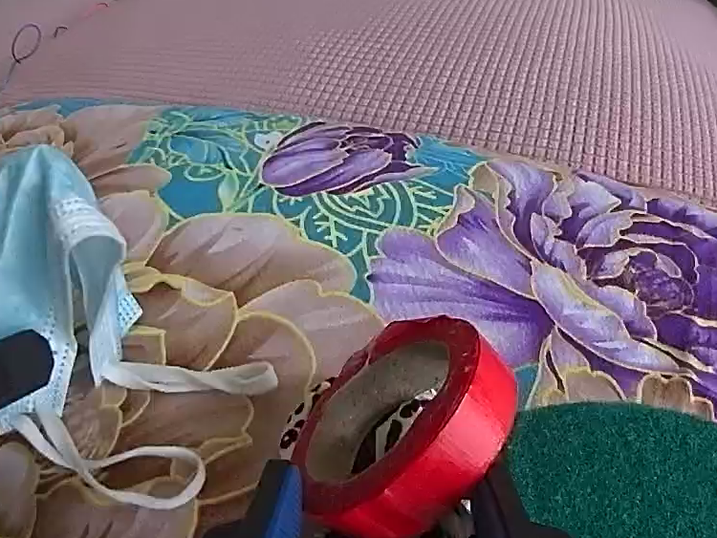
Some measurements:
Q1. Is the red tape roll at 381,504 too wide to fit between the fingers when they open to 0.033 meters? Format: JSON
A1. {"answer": true}

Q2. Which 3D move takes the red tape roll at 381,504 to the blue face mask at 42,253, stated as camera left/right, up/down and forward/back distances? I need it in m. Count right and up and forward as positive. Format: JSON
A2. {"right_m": -0.096, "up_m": 0.053, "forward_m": 0.041}

